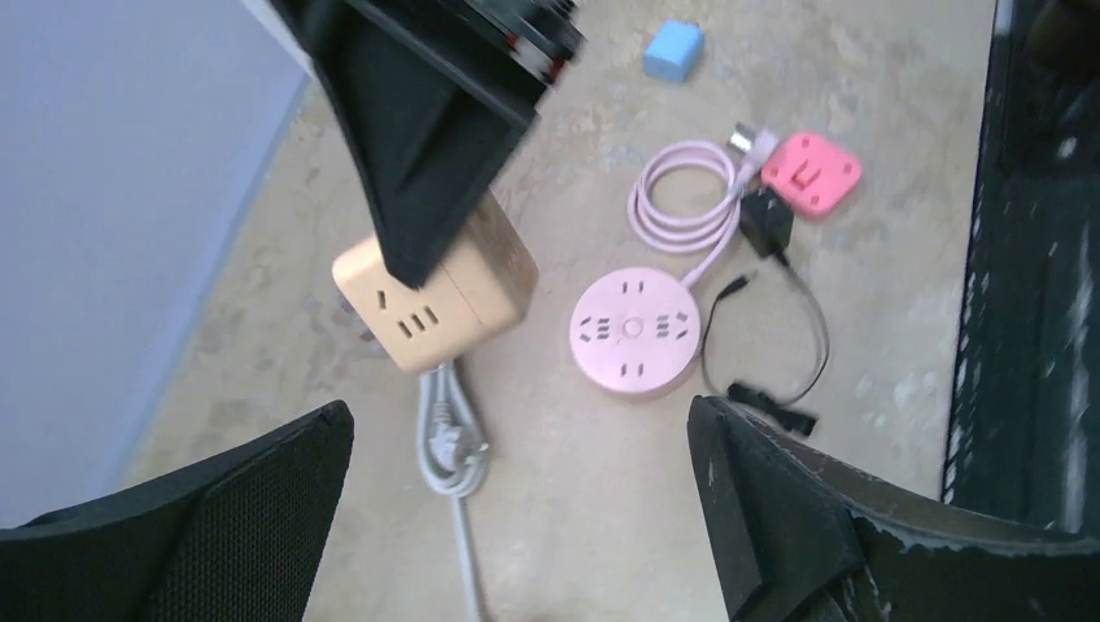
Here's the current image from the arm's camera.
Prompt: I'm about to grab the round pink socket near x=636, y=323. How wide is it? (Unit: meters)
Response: 0.099 meters.

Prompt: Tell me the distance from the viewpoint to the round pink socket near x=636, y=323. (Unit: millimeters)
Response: 428 millimeters.

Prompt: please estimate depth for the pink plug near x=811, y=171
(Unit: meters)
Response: 0.439 meters.

